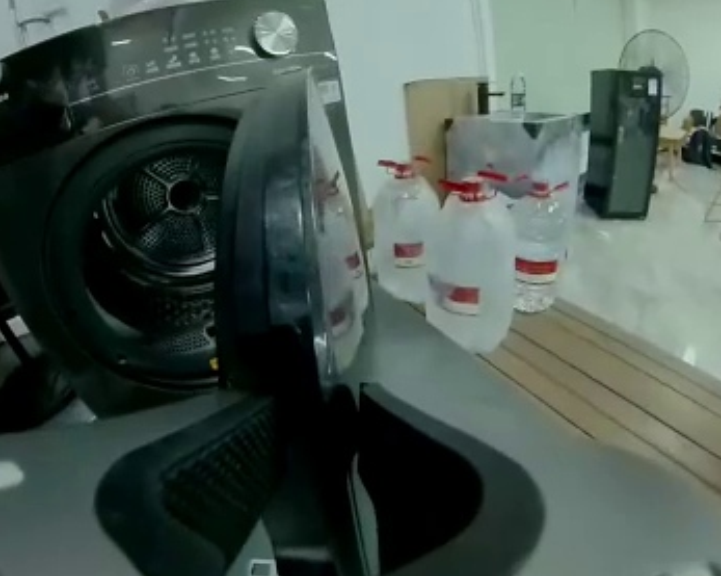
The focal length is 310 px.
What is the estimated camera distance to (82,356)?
393 mm

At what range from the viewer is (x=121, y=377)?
0.441 m

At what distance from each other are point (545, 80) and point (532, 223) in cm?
195.5

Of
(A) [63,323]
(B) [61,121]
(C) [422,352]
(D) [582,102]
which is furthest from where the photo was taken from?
(D) [582,102]

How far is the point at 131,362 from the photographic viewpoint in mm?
453

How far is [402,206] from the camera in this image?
1.047 metres

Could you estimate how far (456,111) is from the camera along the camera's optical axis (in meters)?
1.439

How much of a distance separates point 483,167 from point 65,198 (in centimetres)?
147.8

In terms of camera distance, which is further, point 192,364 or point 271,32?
point 192,364

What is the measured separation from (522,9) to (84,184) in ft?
9.100

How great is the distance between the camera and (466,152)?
1.391 meters

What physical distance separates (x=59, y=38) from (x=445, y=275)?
95.0cm

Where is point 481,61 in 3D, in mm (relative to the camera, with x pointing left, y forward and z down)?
(-706, 1430, -1220)

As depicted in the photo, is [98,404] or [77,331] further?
[98,404]

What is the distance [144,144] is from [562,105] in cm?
326.4

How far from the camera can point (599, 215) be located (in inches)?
80.32

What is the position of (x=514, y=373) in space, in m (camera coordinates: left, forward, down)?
(-0.475, 0.946, 0.271)

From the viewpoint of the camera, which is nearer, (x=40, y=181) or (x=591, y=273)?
(x=40, y=181)

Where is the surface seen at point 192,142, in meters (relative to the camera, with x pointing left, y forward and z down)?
(0.220, 0.347, -0.187)

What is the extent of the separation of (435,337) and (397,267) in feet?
1.029

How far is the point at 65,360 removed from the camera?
38.1 cm

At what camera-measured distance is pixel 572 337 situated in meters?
1.044

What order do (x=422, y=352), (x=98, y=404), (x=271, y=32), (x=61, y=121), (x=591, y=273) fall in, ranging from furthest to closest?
(x=591, y=273), (x=422, y=352), (x=98, y=404), (x=271, y=32), (x=61, y=121)
